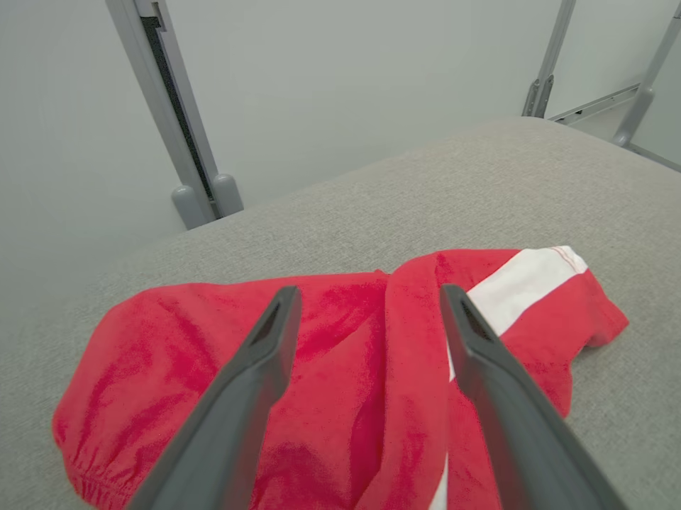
What's the range from the camera to the point at [402, 297]?
200mm
i need the depth for the point at [580, 40]
986mm
Estimate the real-world distance between the point at [325, 359] and the point at [112, 434].
110mm
